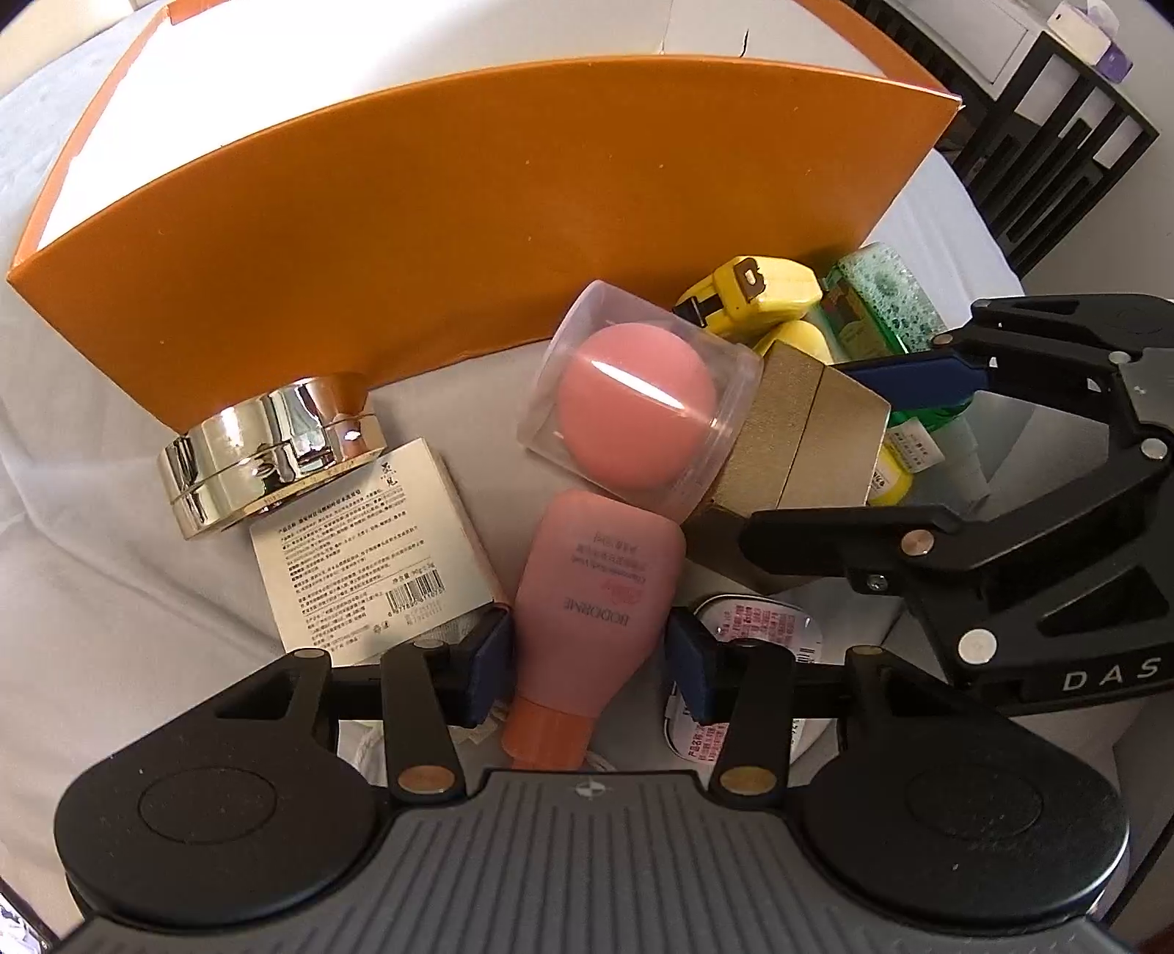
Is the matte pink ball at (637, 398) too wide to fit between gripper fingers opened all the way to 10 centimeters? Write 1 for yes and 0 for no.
0
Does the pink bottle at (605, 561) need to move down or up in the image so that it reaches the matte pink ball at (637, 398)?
Up
